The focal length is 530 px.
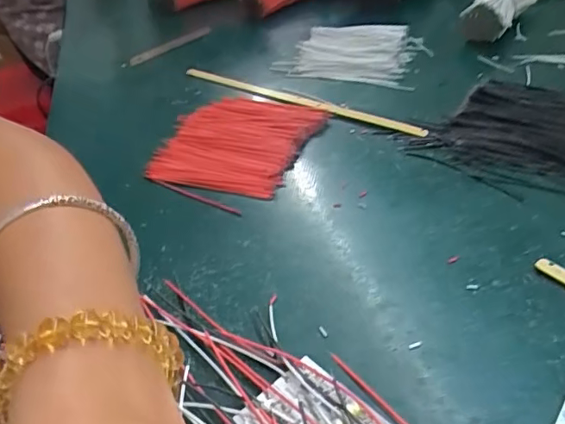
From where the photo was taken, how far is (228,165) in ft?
1.085

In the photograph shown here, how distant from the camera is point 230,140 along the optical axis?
0.349 meters

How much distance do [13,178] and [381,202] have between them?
0.593 ft

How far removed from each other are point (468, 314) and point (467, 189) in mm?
87

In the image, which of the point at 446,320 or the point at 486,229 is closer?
the point at 446,320

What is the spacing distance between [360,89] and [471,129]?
103 mm

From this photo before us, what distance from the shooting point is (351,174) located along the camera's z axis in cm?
30.3

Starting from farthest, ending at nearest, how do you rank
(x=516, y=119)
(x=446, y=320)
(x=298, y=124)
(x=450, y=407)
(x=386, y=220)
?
(x=298, y=124)
(x=516, y=119)
(x=386, y=220)
(x=446, y=320)
(x=450, y=407)

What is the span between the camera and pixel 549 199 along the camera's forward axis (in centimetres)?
26.5

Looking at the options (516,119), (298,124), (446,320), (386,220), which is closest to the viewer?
(446,320)

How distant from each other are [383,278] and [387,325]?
26 mm

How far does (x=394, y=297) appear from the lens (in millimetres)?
229

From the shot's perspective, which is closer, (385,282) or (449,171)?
(385,282)

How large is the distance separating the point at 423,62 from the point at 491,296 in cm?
22.6

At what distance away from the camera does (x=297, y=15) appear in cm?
47.8

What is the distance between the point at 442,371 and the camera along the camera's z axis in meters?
0.197

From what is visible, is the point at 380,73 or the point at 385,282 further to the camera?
the point at 380,73

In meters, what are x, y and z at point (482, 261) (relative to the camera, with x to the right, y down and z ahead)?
(0.092, 0.023, 0.236)

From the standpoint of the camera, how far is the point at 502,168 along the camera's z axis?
0.942 feet

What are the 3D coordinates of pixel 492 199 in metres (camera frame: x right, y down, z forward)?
(0.110, -0.007, 0.270)

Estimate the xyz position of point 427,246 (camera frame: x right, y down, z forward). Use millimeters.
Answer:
(70, 17, 249)

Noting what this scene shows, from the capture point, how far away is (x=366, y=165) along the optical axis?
0.307 meters

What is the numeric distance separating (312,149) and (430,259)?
116mm
